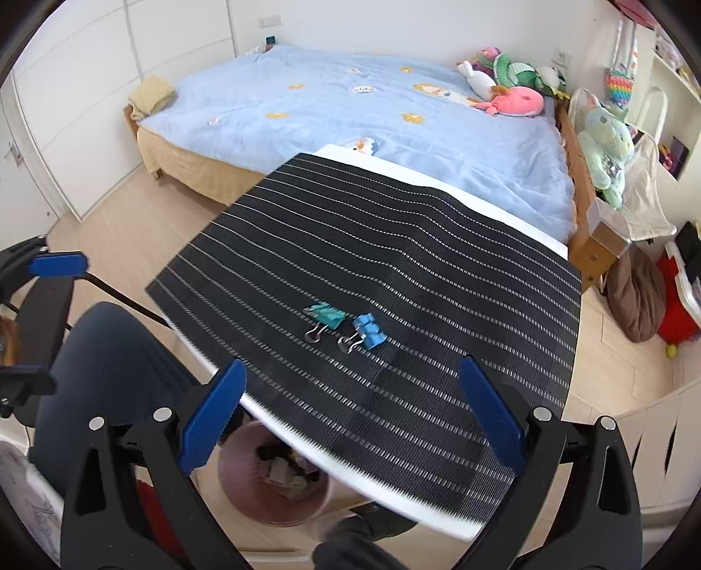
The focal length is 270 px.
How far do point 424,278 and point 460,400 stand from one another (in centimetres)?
11.4

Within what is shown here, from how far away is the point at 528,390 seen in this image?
0.584ft

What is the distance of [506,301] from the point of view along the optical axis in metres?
0.226

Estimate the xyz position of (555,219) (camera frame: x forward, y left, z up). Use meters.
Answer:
(0.324, -0.321, 0.102)

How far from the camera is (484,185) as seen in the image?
14.90 inches

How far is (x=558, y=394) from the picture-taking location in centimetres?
17.3

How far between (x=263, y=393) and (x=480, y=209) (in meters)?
0.311

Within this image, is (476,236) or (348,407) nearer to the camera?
(348,407)

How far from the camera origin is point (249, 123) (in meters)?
0.595

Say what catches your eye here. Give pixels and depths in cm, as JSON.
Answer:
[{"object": "blue clip", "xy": [368, 331], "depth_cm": 20.6}, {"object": "teal clip", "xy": [327, 317], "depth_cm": 21.3}, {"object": "bin", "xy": [272, 478], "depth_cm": 46.8}, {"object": "striped black mat", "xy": [394, 246], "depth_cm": 26.2}]

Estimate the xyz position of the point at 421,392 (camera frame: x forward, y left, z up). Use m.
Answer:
(0.187, -0.053, -0.081)

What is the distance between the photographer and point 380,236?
27.1 centimetres

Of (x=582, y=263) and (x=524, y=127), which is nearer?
(x=582, y=263)

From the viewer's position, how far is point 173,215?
105.1 centimetres

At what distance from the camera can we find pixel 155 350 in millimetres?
286

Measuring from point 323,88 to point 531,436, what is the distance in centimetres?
108.3

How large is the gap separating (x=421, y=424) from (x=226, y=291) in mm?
207

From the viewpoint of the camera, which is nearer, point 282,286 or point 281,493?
point 282,286
